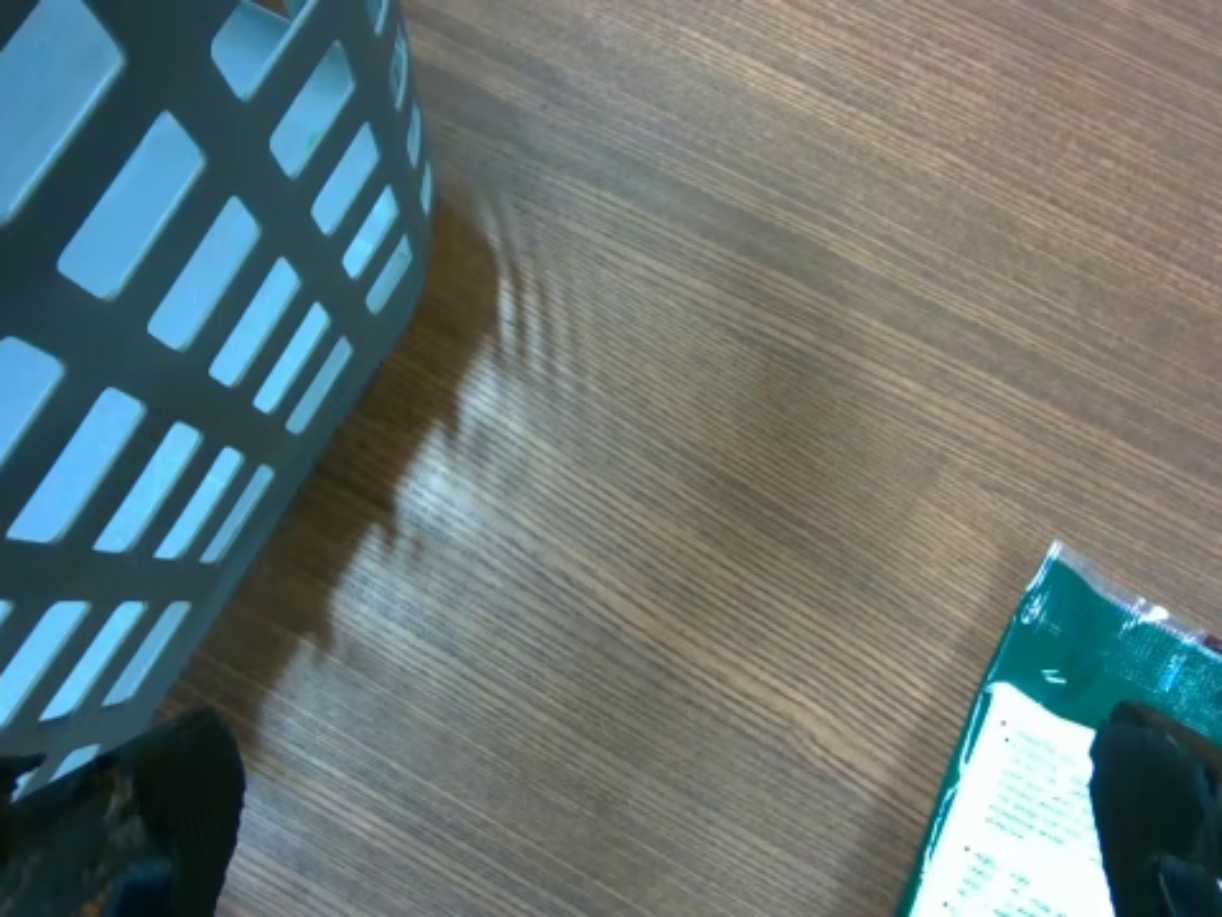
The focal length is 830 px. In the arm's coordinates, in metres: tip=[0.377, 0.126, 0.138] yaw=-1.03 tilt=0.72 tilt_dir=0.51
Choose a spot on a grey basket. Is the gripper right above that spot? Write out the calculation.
Grey basket: pixel (146, 174)
Where the gripper would land: (653, 710)
Gap right in the image ~ -0.075 m
Gap up in the image ~ 0.077 m
Image right, in the arm's axes = (cos(yaw), sin(yaw)) = (cos(-1.03), sin(-1.03)) = (0.515, -0.857)
Image up, in the arm's axes = (-sin(yaw), cos(yaw)) = (0.857, 0.515)
Move = gap right * image right + gap up * image up = -0.075 * (0.515, -0.857) + 0.077 * (0.857, 0.515) = (0.027, 0.104) m
Goal = tip + move = (0.377, 0.126) + (0.027, 0.104) = (0.404, 0.230) m
Length of the move = sqrt(0.027**2 + 0.104**2) = 0.107 m
Lined up (within 0.02 m)? 0.107 >= 0.02, so no
